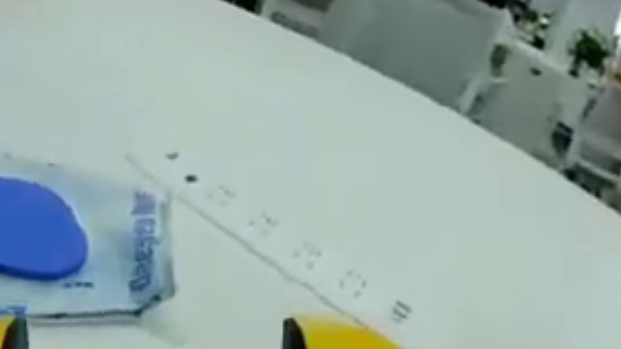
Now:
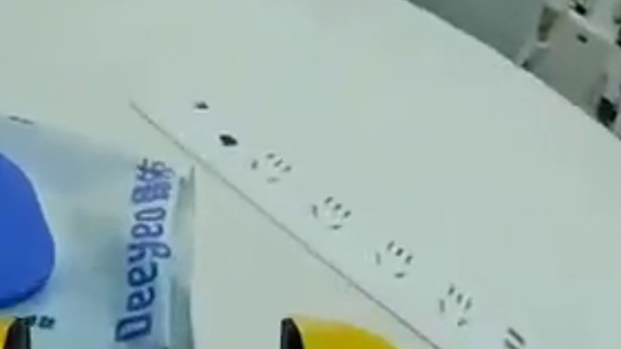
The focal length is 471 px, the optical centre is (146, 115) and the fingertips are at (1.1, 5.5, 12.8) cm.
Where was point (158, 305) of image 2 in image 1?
[154, 269]
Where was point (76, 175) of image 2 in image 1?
[96, 200]
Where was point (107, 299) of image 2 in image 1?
[122, 270]
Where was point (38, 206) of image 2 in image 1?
[74, 218]
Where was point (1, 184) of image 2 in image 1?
[48, 206]
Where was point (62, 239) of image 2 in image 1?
[92, 236]
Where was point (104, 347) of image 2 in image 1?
[123, 295]
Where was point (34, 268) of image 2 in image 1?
[75, 253]
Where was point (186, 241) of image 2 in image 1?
[168, 235]
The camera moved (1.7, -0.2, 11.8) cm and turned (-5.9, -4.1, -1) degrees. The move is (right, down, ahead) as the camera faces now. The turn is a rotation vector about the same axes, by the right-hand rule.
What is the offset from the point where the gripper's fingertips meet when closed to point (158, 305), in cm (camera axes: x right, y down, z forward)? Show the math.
In image 1: (154, 269)
Lens distortion: small
Without the rotation = (154, 269) rotated by (5.9, 4.1, 1) degrees = (185, 218)
Shift in y = 218 − 305 = -87 px
Pixels from centre = 218 − 115 = 103 px
Depth = (focal length × move down − pixels from centre × move ahead) ÷ shift = (471 × (-0.2) − 103 × 11.8) ÷ (-87) = (-94.2 − 1215.4) ÷ (-87) = -1309.6 ÷ (-87) = 15.1 cm
Right of the camera ≈ 0.4 cm
Down from the camera ≈ 6.5 cm
Offset = (right, down, depth) − fingertips = (0.4, 6.5, 15.1) − (1.1, 5.5, 12.8) = (-0.7, 1.0, 2.3) cm
Is that point where the fingertips would close? no
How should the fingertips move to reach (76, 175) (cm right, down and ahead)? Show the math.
In image 1: (96, 200)
Lens distortion: small
Without the rotation = (96, 200) rotated by (5.9, 4.1, 1) degrees = (129, 150)
Shift in x = 129 − 76 = 53 px
Pixels from centre = 129 − 146 = -17 px
Depth = (focal length × move right − pixels from centre × move ahead) ÷ shift = (471 × 1.7 − (-17) × 11.8) ÷ 53 = (800.7 − (-200.6)) ÷ 53 = 1001.3 ÷ 53 = 18.9 cm
Right of the camera = (x − centre x) × depth ÷ focal length = (76 − 146) × 18.9 ÷ 471 = -2.8 cm
Down from the camera = (y − centre y) × depth ÷ focal length = (175 − 115) × 18.9 ÷ 471 = 2.4 cm
Offset = (right, down, depth) − fingertips = (-2.8, 2.4, 18.9) − (1.1, 5.5, 12.8) = (-3.9, -3.1, 6.1) cm
Is that point where the fingertips would close? no
